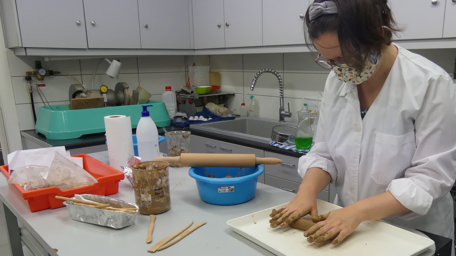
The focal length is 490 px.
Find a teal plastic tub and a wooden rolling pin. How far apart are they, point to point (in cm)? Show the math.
Teal plastic tub: pixel (91, 119), depth ≈ 268.3 cm
Wooden rolling pin: pixel (219, 160), depth ≈ 151.5 cm
Offset in the image plane ≈ 82.2 cm
Depth offset = 268.3 − 151.5 = 116.8 cm
Distance = √(offset in the image plane² + depth offset²) = √(82.2² + 116.8²) = 142.8 cm
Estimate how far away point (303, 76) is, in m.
2.882
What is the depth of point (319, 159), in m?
1.581
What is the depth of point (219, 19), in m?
2.972
